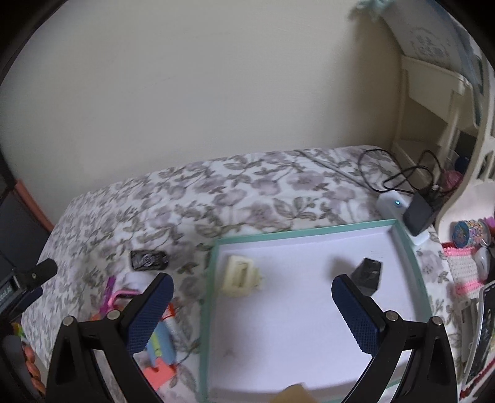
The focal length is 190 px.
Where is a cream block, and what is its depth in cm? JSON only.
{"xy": [239, 274], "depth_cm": 24.2}
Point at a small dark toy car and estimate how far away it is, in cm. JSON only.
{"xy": [148, 259], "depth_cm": 25.8}
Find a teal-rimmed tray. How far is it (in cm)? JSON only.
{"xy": [408, 250], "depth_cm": 21.1}
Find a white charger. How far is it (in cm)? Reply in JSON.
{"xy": [393, 205], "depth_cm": 26.0}
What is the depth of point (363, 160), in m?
0.39
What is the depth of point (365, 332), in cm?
6.2
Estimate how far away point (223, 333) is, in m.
0.22
